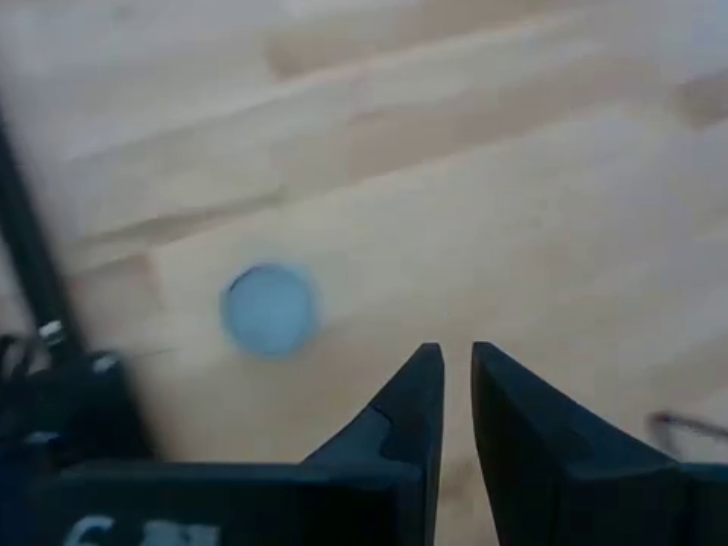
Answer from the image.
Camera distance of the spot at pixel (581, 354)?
Approximately 416 mm

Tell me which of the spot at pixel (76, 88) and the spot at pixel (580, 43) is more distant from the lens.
The spot at pixel (580, 43)

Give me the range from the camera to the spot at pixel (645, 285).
Approximately 430 mm

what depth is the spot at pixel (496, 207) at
Approximately 415 mm

